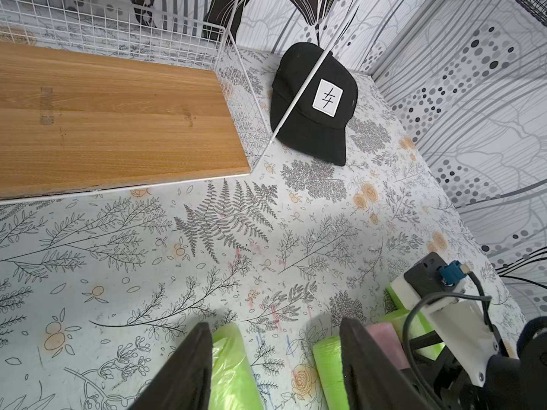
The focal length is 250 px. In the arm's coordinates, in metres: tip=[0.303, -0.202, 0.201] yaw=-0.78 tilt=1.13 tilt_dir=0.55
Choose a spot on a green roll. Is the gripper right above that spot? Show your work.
Green roll: at (233, 386)
Going straight down, the gripper lands at: (181, 355)
Offset right in the image: about 0.037 m
Offset up in the image: about -0.021 m
Image right, in the arm's axes = (cos(yaw), sin(yaw)) = (cos(-0.78), sin(-0.78)) = (0.711, -0.703)
Image up, in the arm's axes = (-sin(yaw), cos(yaw)) = (0.703, 0.711)
Move = offset right * image right + offset up * image up = 0.037 * (0.711, -0.703) + (-0.021) * (0.703, 0.711) = (0.012, -0.041) m
New position = tip + move = (0.303, -0.202) + (0.012, -0.041) = (0.315, -0.243) m
Length of the move = sqrt(0.012^2 + (-0.041)^2) = 0.043 m
Lined up (within 0.02 m)? 0.043 >= 0.02, so no
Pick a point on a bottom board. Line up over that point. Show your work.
Bottom board: at (62, 120)
Going straight down, the gripper lands at: (181, 355)
Offset right in the image: about -0.174 m
Offset up in the image: about 0.205 m
Image right, in the arm's axes = (cos(yaw), sin(yaw)) = (cos(-0.78), sin(-0.78)) = (0.711, -0.703)
Image up, in the arm's axes = (-sin(yaw), cos(yaw)) = (0.703, 0.711)
Move = offset right * image right + offset up * image up = -0.174 * (0.711, -0.703) + 0.205 * (0.703, 0.711) = (0.020, 0.268) m
New position = tip + move = (0.303, -0.202) + (0.020, 0.268) = (0.323, 0.066) m
Length of the move = sqrt(0.020^2 + 0.268^2) = 0.269 m
Lined up already (within 0.02 m)? 0.269 >= 0.02, so no
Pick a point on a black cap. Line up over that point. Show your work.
Black cap: at (312, 128)
Going straight down, the gripper lands at: (181, 355)
Offset right in the image: about 0.160 m
Offset up in the image: about 0.331 m
Image right, in the arm's axes = (cos(yaw), sin(yaw)) = (cos(-0.78), sin(-0.78)) = (0.711, -0.703)
Image up, in the arm's axes = (-sin(yaw), cos(yaw)) = (0.703, 0.711)
Move = offset right * image right + offset up * image up = 0.160 * (0.711, -0.703) + 0.331 * (0.703, 0.711) = (0.346, 0.123) m
New position = tip + move = (0.303, -0.202) + (0.346, 0.123) = (0.649, -0.079) m
Length of the move = sqrt(0.346^2 + 0.123^2) = 0.367 m
Lined up already (within 0.02 m)? 0.367 >= 0.02, so no
